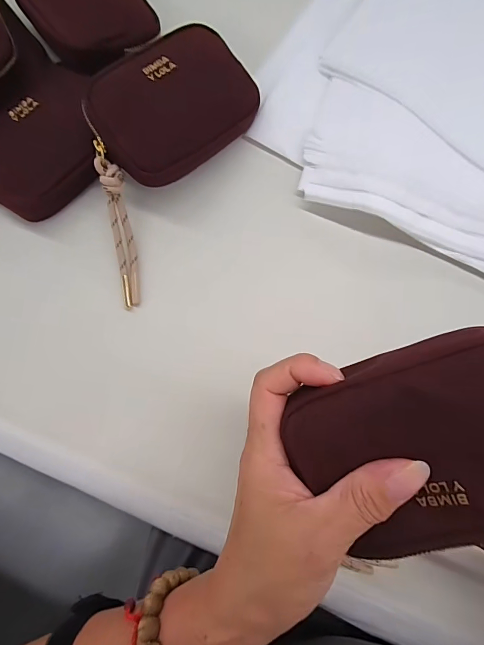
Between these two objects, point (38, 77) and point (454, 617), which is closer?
point (454, 617)

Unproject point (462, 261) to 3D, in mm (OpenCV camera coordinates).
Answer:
(158, -44, 265)

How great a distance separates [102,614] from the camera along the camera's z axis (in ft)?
0.70

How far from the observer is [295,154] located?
0.28 m

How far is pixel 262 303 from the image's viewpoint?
29.6cm

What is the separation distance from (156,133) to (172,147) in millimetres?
13

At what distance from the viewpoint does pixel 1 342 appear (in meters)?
0.28

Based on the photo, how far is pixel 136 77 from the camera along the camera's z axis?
249 millimetres

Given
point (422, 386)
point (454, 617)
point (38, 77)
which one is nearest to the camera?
point (422, 386)

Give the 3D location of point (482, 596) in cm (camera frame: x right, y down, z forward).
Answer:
(16.4, 18.7, 25.2)

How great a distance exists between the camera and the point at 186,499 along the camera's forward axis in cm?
27.1

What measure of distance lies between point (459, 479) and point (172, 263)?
226 mm

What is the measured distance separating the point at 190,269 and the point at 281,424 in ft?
0.51

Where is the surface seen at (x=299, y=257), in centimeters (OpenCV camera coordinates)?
(4.5, -5.1, 28.8)

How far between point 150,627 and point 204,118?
0.992 ft

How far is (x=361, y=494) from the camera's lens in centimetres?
15.8

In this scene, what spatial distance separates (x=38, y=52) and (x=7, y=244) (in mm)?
151

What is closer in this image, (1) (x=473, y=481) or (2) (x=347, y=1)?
(1) (x=473, y=481)

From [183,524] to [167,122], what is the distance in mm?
282

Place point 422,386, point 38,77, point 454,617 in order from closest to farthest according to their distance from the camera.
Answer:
1. point 422,386
2. point 454,617
3. point 38,77

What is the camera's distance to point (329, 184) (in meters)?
0.27

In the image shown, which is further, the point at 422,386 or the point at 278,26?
the point at 278,26

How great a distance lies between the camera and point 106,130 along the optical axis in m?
0.25
